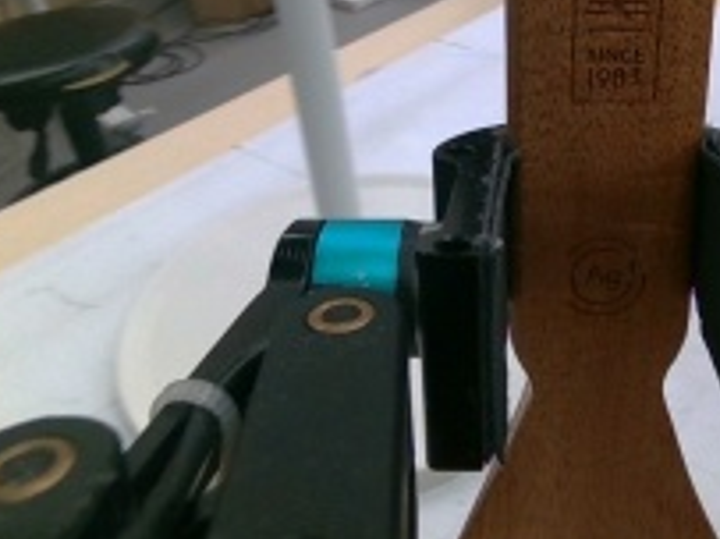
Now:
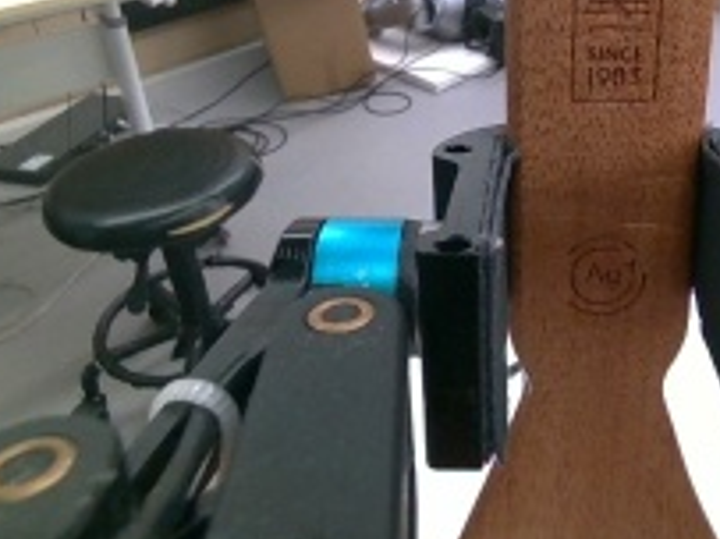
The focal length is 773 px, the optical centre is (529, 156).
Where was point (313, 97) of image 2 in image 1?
[230, 21]
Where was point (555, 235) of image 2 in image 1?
moved
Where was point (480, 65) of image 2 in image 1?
out of view
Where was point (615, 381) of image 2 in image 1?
moved
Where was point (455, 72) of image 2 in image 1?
out of view
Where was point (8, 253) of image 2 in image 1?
out of view
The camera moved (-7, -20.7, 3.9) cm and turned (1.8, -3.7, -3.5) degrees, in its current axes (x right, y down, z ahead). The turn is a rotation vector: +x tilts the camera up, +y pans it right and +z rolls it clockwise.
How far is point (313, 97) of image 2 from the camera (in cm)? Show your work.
Same point in image 1: (230, 21)
Lens distortion: small
Corrected for the turn = (230, 21) rotated by (-1.8, 3.7, 3.5) degrees = (295, 33)
Parallax in y = 33 - 97 = -64 px
Pixels from centre = 33 - 156 = -123 px
Depth = (focal length * move down - pixels from centre * move ahead) / parallax = (773 * (-20.7) - (-123) * 3.9) / (-64) = (-16001.1 - (-479.7)) / (-64) = -15521.4 / (-64) = 242.5 cm
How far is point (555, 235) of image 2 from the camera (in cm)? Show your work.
Same point in image 1: it moved, so can't triangulate
Depth ~ 9.2 cm
